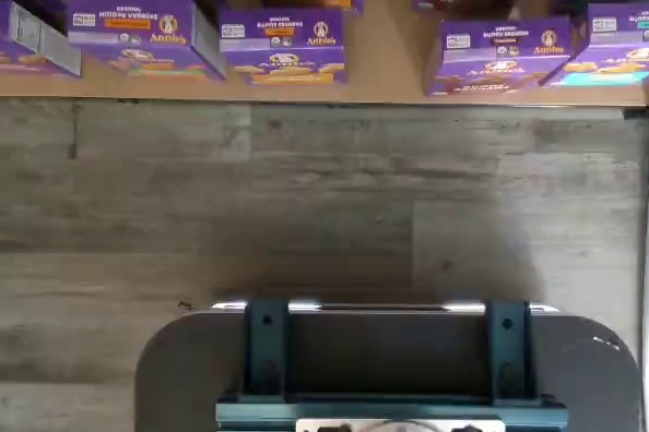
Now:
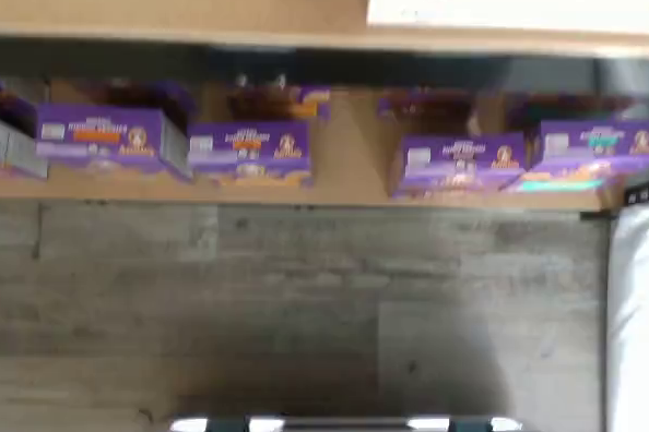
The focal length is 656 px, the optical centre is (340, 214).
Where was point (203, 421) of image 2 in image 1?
[244, 302]
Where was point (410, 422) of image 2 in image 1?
[445, 306]
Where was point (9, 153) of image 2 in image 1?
[41, 46]
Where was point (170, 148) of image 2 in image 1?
[202, 39]
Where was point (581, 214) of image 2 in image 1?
[626, 111]
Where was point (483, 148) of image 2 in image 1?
[526, 33]
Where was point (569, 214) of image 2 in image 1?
[613, 111]
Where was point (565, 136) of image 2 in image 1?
[613, 20]
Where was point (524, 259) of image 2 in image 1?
[564, 158]
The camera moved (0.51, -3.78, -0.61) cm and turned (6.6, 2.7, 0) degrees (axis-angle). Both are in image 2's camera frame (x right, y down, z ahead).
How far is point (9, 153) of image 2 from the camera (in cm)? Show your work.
Match in image 1: (41, 46)
Lens distortion: small
Corrected for the turn = (41, 46) rotated by (-6.6, -2.7, 0) degrees = (10, 122)
Shift in y = 122 - 153 = -31 px
Pixels from centre = 122 - 214 = -92 px
Depth = (focal length * move down - pixels from centre * move ahead) / shift = (656 * (-3.78) - (-92) * (-0.61)) / (-31) = (-2479.68 - 56.12) / (-31) = -2535.8 / (-31) = 81.8 cm
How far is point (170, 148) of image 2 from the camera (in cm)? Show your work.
Match in image 1: (202, 39)
Lens distortion: small
Corrected for the turn = (202, 39) rotated by (-6.6, -2.7, 0) degrees = (173, 116)
Shift in y = 116 - 148 = -32 px
Pixels from centre = 116 - 214 = -98 px
Depth = (focal length * move down - pixels from centre * move ahead) / shift = (656 * (-3.78) - (-98) * (-0.61)) / (-32) = (-2479.68 - 59.78) / (-32) = -2539.46 / (-32) = 79.4 cm
